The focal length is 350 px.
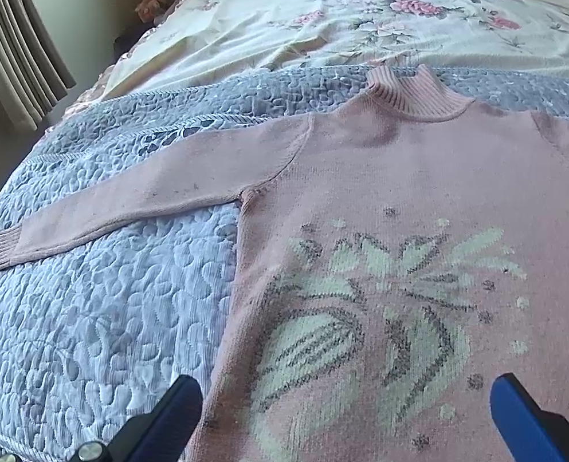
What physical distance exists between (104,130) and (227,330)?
0.550 meters

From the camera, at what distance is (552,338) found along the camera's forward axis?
217mm

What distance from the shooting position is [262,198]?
0.398 meters

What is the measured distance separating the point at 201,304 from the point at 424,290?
198 millimetres

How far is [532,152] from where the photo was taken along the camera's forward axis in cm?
37.3

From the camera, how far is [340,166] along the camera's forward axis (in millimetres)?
421

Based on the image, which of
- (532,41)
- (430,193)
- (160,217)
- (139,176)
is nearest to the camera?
(430,193)

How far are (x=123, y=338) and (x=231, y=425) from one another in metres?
0.138

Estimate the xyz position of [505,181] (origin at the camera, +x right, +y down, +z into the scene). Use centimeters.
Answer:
(25.3, -6.7, 35.3)

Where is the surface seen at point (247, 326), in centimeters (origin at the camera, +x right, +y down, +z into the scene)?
(-3.0, 7.4, 26.9)

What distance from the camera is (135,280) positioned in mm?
345

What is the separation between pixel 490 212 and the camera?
328 mm

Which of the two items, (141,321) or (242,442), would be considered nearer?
(242,442)

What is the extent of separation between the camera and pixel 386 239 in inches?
12.74

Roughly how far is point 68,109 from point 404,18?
0.914 metres

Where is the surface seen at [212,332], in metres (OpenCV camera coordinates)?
(-0.065, 0.086, 0.295)

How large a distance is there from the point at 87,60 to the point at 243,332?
1.637 m

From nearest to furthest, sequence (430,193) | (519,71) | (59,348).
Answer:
(59,348)
(430,193)
(519,71)

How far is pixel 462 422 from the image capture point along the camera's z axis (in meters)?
0.200

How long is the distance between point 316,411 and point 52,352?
28.2 cm

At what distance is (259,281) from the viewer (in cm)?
30.4

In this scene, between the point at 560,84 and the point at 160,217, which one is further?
the point at 560,84

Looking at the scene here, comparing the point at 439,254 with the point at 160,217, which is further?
the point at 160,217
